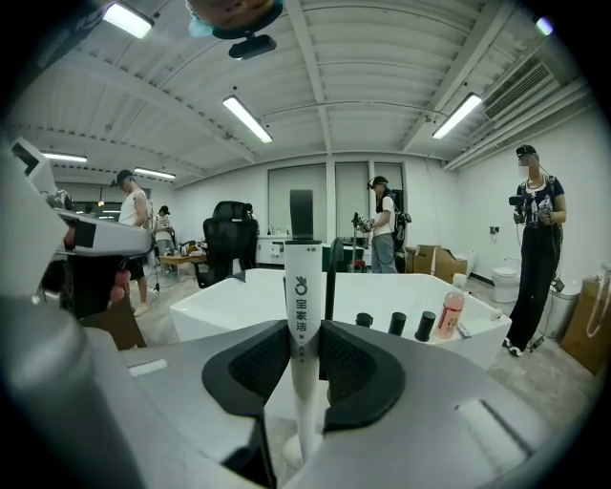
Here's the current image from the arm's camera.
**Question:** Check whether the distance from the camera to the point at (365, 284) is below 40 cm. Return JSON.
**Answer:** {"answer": false}

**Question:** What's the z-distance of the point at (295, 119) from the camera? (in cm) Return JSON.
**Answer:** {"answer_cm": 201.9}

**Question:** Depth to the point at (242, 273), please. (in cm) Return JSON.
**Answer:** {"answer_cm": 104.6}

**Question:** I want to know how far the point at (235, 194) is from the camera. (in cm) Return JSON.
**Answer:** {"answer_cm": 356.5}

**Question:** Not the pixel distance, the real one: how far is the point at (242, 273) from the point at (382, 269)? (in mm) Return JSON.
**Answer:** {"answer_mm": 1517}

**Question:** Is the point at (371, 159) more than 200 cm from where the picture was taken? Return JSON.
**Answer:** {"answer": true}

